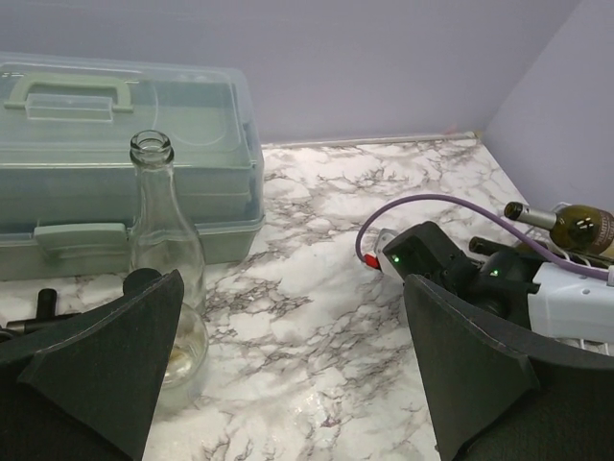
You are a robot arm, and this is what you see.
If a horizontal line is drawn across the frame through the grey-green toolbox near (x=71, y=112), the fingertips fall below it.
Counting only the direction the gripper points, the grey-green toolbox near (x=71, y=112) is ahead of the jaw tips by 27.5 cm.
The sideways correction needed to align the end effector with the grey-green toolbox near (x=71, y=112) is 24.9 cm to the left.
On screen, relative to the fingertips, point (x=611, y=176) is higher.
